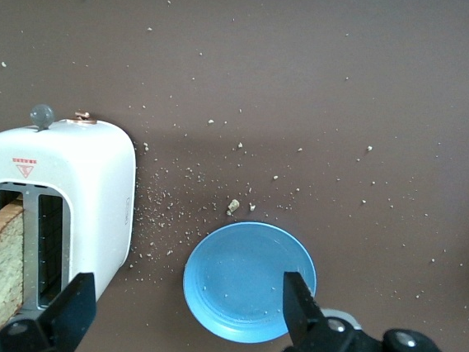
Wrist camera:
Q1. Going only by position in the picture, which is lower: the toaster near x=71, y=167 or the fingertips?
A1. The fingertips

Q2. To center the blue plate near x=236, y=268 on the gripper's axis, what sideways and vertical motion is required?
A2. Right 1.9 in and down 5.3 in

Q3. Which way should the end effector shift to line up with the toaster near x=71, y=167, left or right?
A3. Left

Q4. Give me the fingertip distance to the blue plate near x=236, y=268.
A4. 13.6 in

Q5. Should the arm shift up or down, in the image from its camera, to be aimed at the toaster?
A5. Up

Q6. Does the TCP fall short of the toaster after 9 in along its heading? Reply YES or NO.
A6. NO

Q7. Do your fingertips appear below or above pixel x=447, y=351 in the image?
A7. Above

